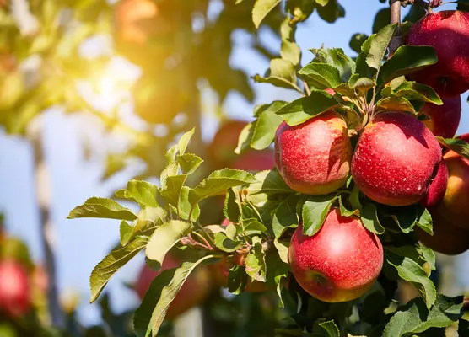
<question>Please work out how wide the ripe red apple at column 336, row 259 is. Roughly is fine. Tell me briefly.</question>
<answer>Best guess: 0.08 m.</answer>
